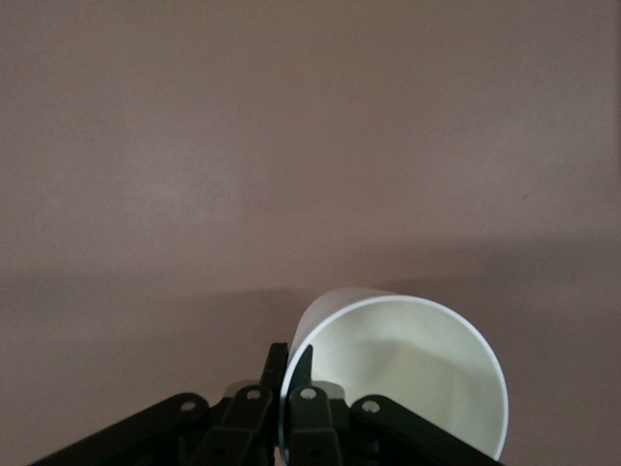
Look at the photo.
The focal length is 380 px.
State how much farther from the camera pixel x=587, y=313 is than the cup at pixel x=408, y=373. 7.3 centimetres.
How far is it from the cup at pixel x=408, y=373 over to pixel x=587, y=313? 16.5 centimetres.
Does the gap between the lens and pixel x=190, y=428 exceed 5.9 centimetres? Yes.
